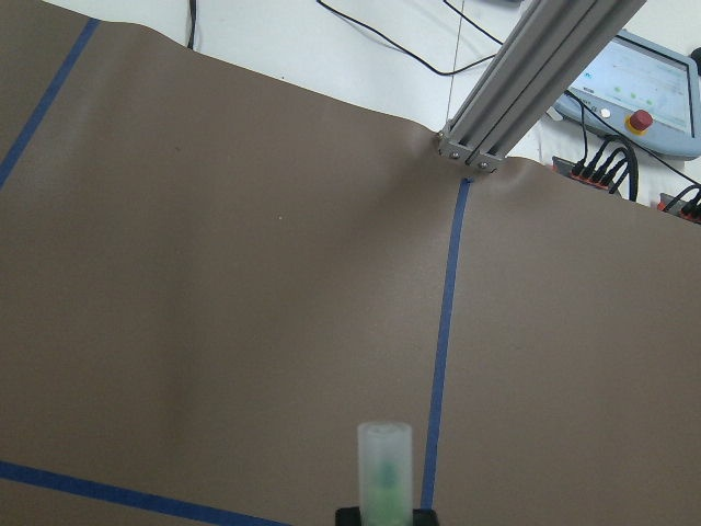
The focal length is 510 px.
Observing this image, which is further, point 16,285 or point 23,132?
point 23,132

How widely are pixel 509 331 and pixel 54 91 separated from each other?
474mm

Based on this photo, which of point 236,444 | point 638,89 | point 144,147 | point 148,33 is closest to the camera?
point 236,444

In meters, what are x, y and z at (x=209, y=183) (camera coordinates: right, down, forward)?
(-0.128, -0.074, 0.462)

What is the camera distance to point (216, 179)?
0.465m

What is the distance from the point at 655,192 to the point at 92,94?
0.739 meters

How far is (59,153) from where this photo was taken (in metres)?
0.437

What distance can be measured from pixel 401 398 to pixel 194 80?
360 mm

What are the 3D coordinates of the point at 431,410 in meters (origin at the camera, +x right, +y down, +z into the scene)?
(0.068, 0.124, 0.432)

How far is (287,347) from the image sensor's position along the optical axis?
1.387 ft

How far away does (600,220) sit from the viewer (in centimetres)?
55.9

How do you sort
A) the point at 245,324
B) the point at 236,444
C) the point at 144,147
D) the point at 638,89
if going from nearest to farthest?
the point at 236,444 < the point at 245,324 < the point at 144,147 < the point at 638,89

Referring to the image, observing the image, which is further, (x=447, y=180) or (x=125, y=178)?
(x=447, y=180)

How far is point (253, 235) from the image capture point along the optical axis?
0.454 m

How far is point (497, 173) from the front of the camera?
21.48 inches

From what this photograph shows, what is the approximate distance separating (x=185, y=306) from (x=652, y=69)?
2.674ft

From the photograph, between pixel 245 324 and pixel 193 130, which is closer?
pixel 245 324

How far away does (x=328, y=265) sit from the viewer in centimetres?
46.0

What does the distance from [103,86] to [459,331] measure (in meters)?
0.401

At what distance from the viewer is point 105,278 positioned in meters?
0.408

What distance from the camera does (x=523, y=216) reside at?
53.5cm

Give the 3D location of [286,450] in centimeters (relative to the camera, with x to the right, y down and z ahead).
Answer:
(-4.9, 14.3, 39.2)

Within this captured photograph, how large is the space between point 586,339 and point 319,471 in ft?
0.952
